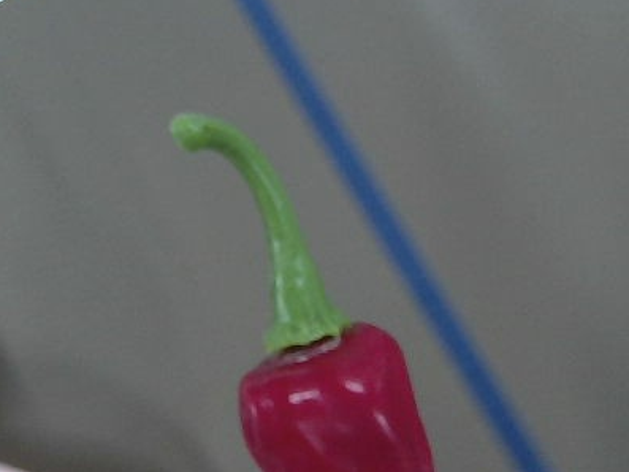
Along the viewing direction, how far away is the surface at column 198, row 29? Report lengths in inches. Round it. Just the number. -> 10
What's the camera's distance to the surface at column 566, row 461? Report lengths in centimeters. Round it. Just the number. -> 24
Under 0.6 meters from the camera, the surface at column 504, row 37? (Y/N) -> Y
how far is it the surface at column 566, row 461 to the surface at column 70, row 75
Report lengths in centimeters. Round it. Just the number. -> 21
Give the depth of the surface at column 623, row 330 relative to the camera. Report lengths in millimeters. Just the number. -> 234
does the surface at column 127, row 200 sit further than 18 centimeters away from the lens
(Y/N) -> Y
